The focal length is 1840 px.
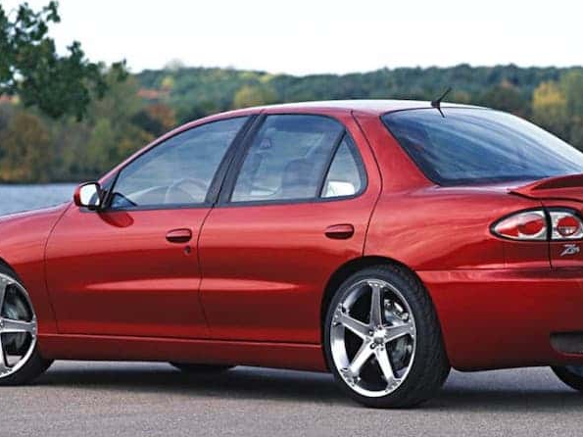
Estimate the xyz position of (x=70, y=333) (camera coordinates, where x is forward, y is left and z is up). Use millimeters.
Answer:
(10117, 1216, -633)

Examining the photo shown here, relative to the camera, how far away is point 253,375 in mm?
11007

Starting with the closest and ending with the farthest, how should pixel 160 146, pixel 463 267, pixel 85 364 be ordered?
pixel 463 267
pixel 160 146
pixel 85 364

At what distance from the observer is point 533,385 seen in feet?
33.6

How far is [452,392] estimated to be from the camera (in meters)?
9.81

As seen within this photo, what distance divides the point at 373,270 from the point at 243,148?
4.01 feet

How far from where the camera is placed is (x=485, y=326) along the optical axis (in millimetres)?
8509

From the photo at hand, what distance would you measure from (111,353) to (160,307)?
1.65ft

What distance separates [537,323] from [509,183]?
2.41 feet

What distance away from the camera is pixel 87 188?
1002 centimetres

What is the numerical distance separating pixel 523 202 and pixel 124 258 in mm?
2413

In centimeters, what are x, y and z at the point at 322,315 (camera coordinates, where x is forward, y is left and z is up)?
(907, -15, -48)

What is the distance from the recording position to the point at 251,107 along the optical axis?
32.9 ft

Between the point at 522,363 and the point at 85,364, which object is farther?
the point at 85,364

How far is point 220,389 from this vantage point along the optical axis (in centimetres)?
1016

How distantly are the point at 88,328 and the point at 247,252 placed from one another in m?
1.22

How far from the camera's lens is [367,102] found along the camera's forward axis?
382 inches

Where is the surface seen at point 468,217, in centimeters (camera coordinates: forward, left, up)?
(852, -82, 1)

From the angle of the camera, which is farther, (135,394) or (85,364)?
(85,364)

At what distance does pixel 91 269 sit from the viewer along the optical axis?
9977mm

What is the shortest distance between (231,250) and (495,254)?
1.54 m

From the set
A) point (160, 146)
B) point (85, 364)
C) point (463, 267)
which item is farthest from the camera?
point (85, 364)

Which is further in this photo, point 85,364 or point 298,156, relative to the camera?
point 85,364
